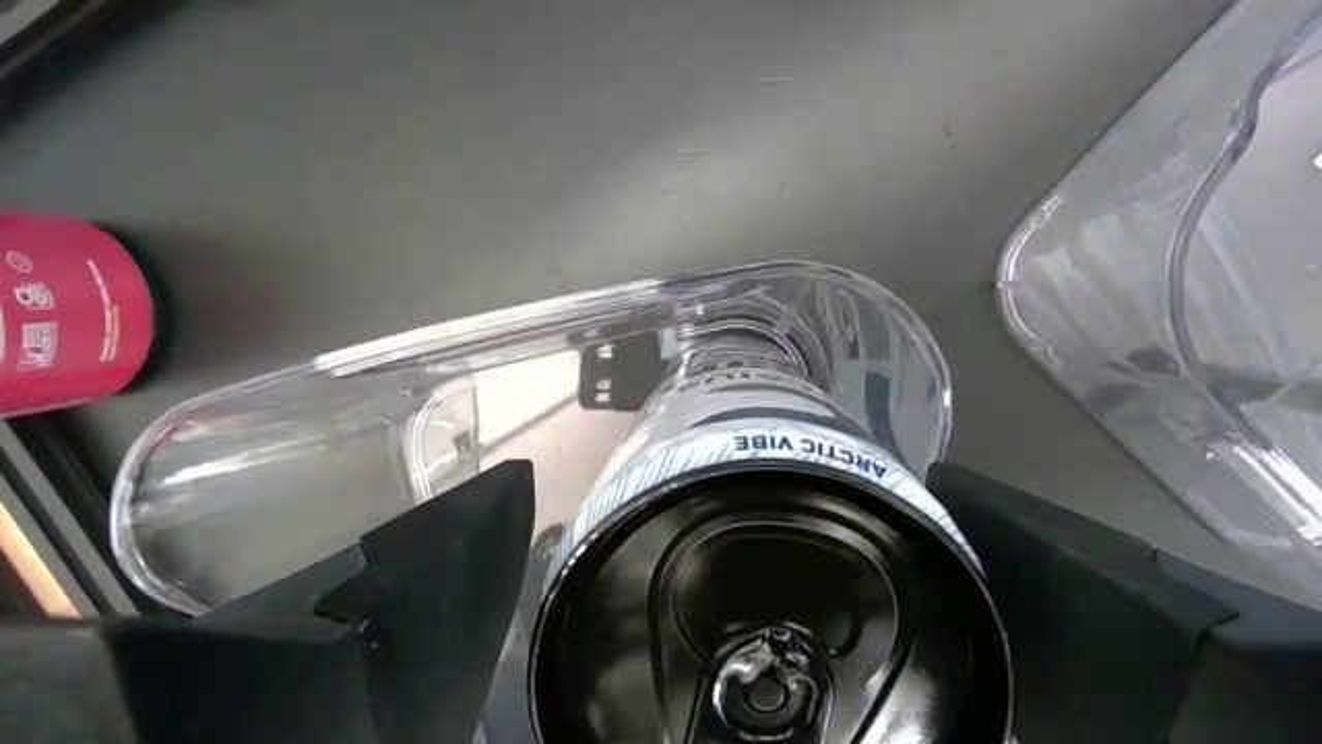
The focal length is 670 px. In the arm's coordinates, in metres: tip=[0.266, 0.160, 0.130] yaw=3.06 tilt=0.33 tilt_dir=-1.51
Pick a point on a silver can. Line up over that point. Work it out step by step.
Silver can: at (775, 600)
Where the gripper would land: (729, 496)
Gap right in the picture ~ 0.003 m
Gap up in the picture ~ -0.004 m
Picture right, in the arm's axes = (cos(yaw), sin(yaw)) = (cos(3.06), sin(3.06)) = (-0.997, 0.082)
Picture up, in the arm's axes = (-sin(yaw), cos(yaw)) = (-0.082, -0.997)
Move = gap right * picture right + gap up * picture up = 0.003 * (-0.997, 0.082) + (-0.004) * (-0.082, -0.997) = (-0.003, 0.004) m
Goal = tip + move = (0.266, 0.160) + (-0.003, 0.004) = (0.263, 0.164) m
Length of the move = sqrt((-0.003)**2 + 0.004**2) = 0.005 m
Already lined up (within 0.02 m)? 0.005 < 0.02, so yes
